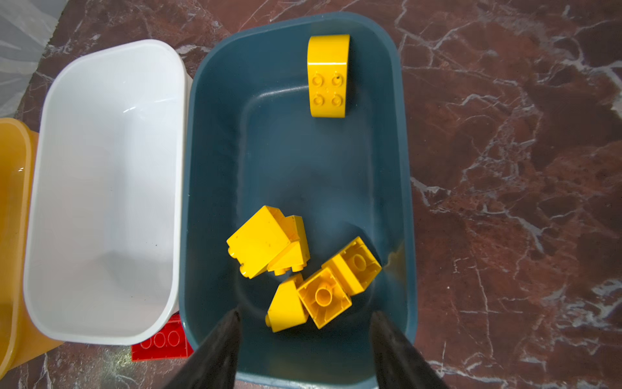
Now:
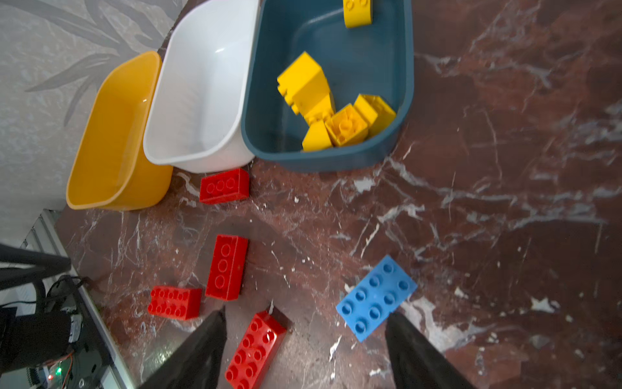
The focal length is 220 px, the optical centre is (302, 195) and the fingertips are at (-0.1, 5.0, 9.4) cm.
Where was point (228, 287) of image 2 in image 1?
out of view
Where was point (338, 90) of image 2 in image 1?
[308, 208]
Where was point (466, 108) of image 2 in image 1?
[456, 260]
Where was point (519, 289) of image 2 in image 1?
out of view
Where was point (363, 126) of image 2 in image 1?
[345, 301]
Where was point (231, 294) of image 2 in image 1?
out of view
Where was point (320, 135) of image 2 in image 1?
[292, 307]
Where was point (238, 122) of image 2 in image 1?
[173, 299]
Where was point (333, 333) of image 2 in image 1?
out of view
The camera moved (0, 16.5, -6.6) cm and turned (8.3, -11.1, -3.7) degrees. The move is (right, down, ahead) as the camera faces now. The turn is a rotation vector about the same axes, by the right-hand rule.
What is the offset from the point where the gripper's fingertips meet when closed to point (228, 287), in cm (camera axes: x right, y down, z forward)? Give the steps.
Same point in image 1: out of view, so can't triangulate
Depth by eye ≈ 23.6 cm
Right of the camera ≈ -7.9 cm
Down from the camera ≈ 9.3 cm
Offset = (right, down, depth) - fingertips = (-7.9, 9.3, 23.6) - (-0.1, 5.0, 9.4) = (-7.8, 4.3, 14.2) cm
If I closed now, would that point be between the fingertips? no
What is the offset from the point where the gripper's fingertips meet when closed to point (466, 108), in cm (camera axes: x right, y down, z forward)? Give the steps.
Same point in image 1: (456, 260)
Lens distortion: small
Without the rotation = (456, 260) rotated by (-8.3, 11.1, 3.7) degrees = (538, 327)
Parallax in y = 327 - 108 = 219 px
Pixels from centre = 327 - 195 = 132 px
Depth = (focal length · move down - pixels from centre · move ahead) / parallax = (220 · 16.5 - 132 · (-6.6)) / 219 = (3630 - (-871.2)) / 219 = 4501.2 / 219 = 20.6 cm
Right of the camera ≈ 15.4 cm
Down from the camera ≈ -7.7 cm
Offset = (right, down, depth) - fingertips = (15.4, -7.7, 20.6) - (-0.1, 5.0, 9.4) = (15.5, -12.7, 11.2) cm
If I closed now, would that point be between the fingertips? no
